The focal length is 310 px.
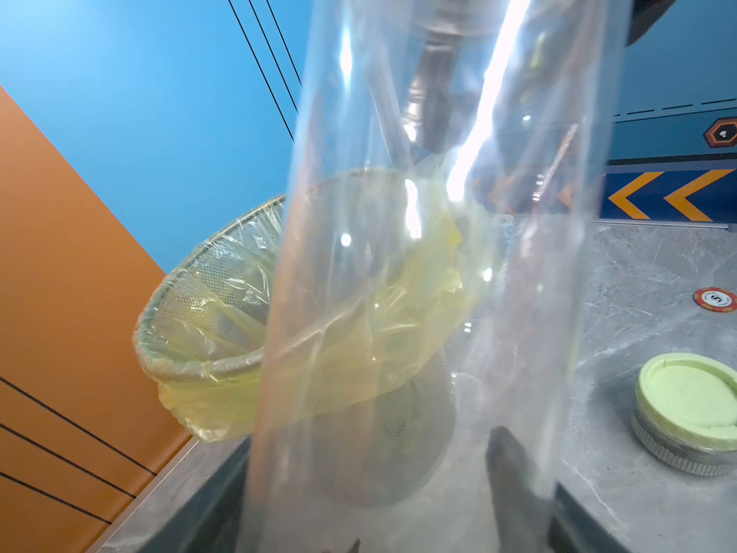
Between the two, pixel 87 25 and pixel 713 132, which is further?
pixel 713 132

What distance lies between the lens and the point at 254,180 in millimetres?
581

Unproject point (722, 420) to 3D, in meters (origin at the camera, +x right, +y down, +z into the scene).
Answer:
(0.295, 0.112, 0.245)

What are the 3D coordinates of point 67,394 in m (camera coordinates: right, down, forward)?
(-0.405, 0.149, 0.439)

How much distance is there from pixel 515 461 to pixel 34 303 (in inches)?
21.88

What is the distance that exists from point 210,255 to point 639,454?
49.0 cm

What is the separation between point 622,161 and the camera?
0.547 meters

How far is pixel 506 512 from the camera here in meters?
0.081

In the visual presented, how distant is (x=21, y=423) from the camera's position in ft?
1.352

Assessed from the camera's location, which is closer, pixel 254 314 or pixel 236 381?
pixel 236 381

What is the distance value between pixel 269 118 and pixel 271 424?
57.8 cm

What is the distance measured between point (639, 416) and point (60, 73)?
2.411ft

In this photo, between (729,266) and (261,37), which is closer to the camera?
(729,266)

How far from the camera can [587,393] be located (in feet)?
1.174

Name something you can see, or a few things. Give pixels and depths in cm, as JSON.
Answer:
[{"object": "yellow bag", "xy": [198, 407], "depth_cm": 20.4}]

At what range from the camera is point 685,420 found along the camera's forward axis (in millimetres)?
250

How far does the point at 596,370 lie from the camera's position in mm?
372

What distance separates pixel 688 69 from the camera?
0.430 metres
